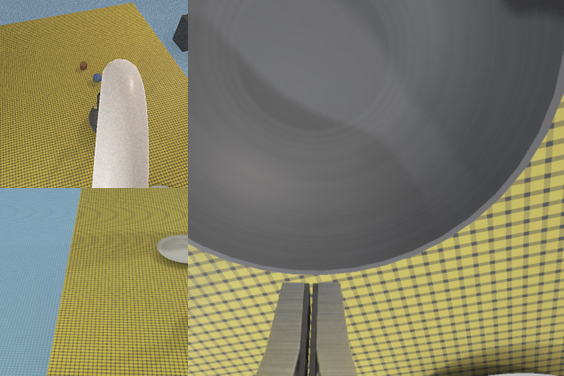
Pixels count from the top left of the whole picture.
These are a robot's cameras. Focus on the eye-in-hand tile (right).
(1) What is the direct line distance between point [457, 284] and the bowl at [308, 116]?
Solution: 15.8 cm
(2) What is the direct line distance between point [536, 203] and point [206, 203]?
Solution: 17.7 cm
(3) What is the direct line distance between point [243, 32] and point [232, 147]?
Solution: 5.2 cm
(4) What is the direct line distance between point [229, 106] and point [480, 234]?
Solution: 16.1 cm
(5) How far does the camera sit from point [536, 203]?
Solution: 22.4 cm
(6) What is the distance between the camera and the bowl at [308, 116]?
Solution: 17.2 cm
